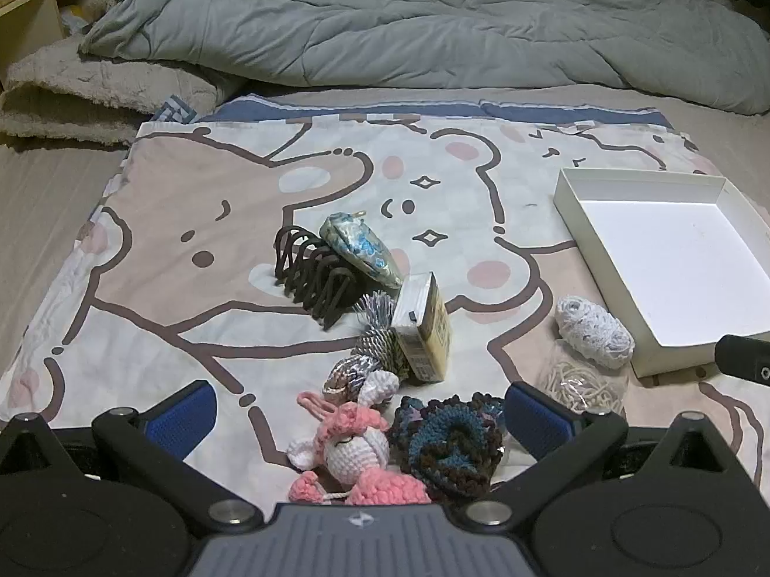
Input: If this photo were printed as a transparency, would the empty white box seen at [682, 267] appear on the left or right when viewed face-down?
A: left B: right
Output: A
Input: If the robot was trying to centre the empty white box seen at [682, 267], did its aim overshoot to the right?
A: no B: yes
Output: A
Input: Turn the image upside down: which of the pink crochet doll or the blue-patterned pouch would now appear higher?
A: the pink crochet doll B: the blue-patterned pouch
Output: A
